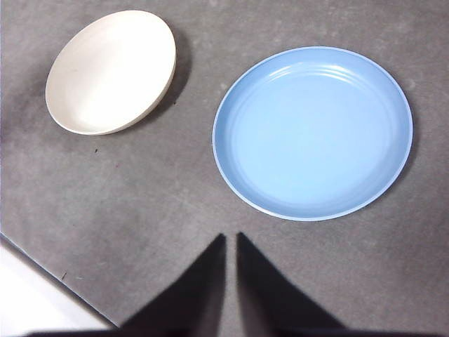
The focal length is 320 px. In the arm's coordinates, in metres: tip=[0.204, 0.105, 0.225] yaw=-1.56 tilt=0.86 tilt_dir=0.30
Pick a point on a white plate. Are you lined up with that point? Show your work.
White plate: pixel (111, 72)
Spot straight below the gripper: (296, 289)
Error right in the picture ≈ -0.239 m
Error up in the picture ≈ 0.295 m
Picture right, in the arm's axes = (cos(yaw), sin(yaw)) = (cos(-1.56), sin(-1.56)) = (0.011, -1.000)
Picture up, in the arm's axes = (-sin(yaw), cos(yaw)) = (1.000, 0.011)
Move = error right · picture right + error up · picture up = -0.239 · (0.011, -1.000) + 0.295 · (1.000, 0.011) = (0.292, 0.242) m
Target = tip + move = (0.204, 0.105) + (0.292, 0.242) = (0.496, 0.347) m
Length of the move = √(0.292² + 0.242²) = 0.379 m
Lined up (within 0.02 m)? 0.379 ≥ 0.02, so no
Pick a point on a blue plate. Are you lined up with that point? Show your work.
Blue plate: pixel (313, 133)
Spot straight below the gripper: (296, 289)
Error right in the picture ≈ 0.033 m
Error up in the picture ≈ 0.158 m
Picture right, in the arm's axes = (cos(yaw), sin(yaw)) = (cos(-1.56), sin(-1.56)) = (0.011, -1.000)
Picture up, in the arm's axes = (-sin(yaw), cos(yaw)) = (1.000, 0.011)
Move = error right · picture right + error up · picture up = 0.033 · (0.011, -1.000) + 0.158 · (1.000, 0.011) = (0.158, -0.031) m
Target = tip + move = (0.204, 0.105) + (0.158, -0.031) = (0.362, 0.074) m
Length of the move = √(0.158² + (-0.031)²) = 0.161 m
Lined up (within 0.02 m)? 0.161 ≥ 0.02, so no
